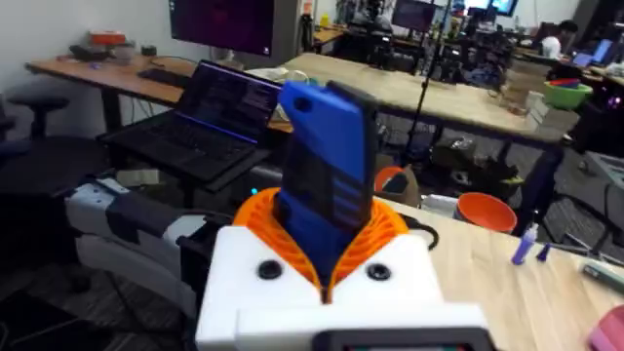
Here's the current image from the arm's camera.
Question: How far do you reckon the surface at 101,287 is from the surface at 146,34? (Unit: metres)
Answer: 1.51

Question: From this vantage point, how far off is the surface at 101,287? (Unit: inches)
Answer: 59

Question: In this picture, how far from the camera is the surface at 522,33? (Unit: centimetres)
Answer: 458

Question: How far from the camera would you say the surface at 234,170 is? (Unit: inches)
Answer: 35

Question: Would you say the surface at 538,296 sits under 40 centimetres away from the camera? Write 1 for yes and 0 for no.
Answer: 0

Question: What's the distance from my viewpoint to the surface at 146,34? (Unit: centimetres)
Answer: 220

